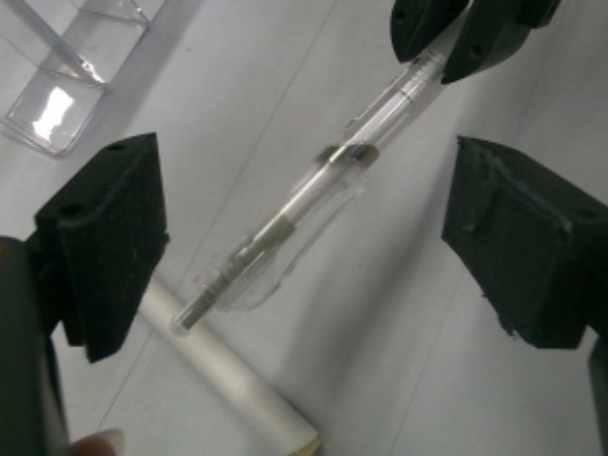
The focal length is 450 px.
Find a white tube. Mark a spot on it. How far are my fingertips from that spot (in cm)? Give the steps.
Where the fingertips would meet: pixel (295, 189), depth ≈ 10.8 cm
White tube: pixel (277, 421), depth ≈ 13.5 cm
Ahead = object depth − fingertip depth = 13.5 − 10.8 = 2.7 cm
Right of the fingertips ≈ -0.4 cm
Down from the fingertips ≈ 6.9 cm
Distance = √(ahead² + right² + down²) = √(2.7² + (-0.4)² + 6.9²) = 7.4 cm
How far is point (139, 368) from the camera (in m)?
0.166
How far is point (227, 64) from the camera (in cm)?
21.1
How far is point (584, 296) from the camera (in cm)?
7.6
